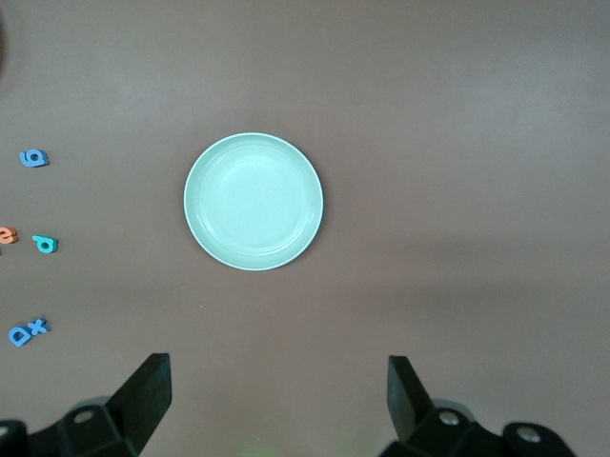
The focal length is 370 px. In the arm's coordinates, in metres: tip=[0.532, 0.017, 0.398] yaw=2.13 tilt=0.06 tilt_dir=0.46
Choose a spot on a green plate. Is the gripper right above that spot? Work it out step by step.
Green plate: at (254, 200)
Where the gripper would land: (299, 224)
Offset right in the image ≈ -0.065 m
Offset up in the image ≈ 0.036 m
Image right, in the arm's axes = (cos(yaw), sin(yaw)) = (cos(2.13), sin(2.13)) = (-0.531, 0.848)
Image up, in the arm's axes = (-sin(yaw), cos(yaw)) = (-0.848, -0.531)
Move = offset right × image right + offset up × image up = -0.065 × (-0.531, 0.848) + 0.036 × (-0.848, -0.531) = (0.004, -0.074) m
Goal = tip + move = (0.532, 0.017) + (0.004, -0.074) = (0.536, -0.057) m
Distance to move = √(0.004² + (-0.074)²) = 0.074 m
Lined up (within 0.02 m)? 0.074 ≥ 0.02, so no
